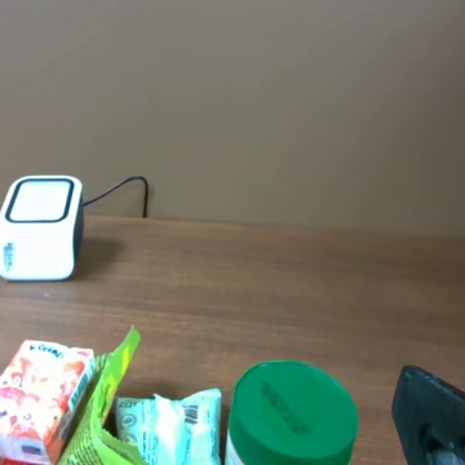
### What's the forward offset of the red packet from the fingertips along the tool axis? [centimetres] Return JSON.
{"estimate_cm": 12.1}

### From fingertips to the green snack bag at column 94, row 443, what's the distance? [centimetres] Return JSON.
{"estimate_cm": 15.6}

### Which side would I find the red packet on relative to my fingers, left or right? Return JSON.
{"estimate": "left"}

